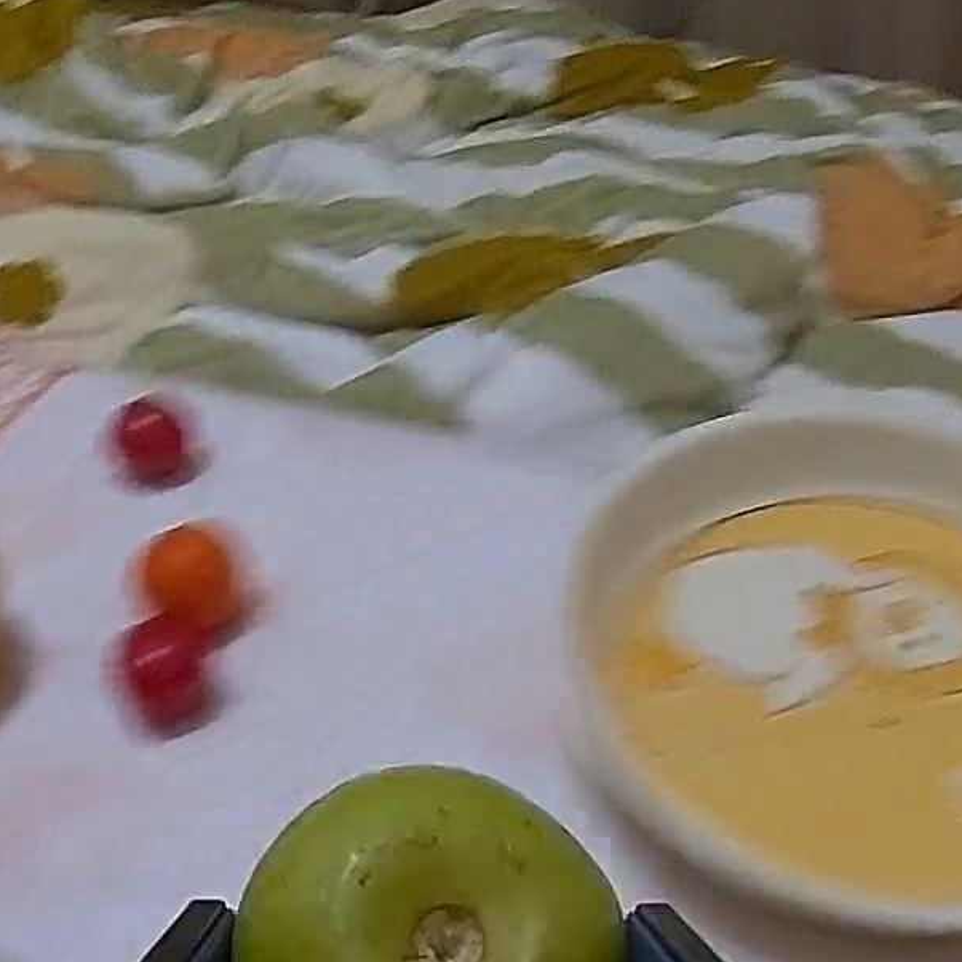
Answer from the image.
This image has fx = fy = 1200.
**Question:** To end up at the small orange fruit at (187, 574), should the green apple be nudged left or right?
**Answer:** left

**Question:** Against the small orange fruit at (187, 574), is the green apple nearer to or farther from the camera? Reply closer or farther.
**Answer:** closer

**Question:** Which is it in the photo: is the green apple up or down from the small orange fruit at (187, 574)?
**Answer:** down

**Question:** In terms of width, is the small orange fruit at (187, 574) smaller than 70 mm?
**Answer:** yes

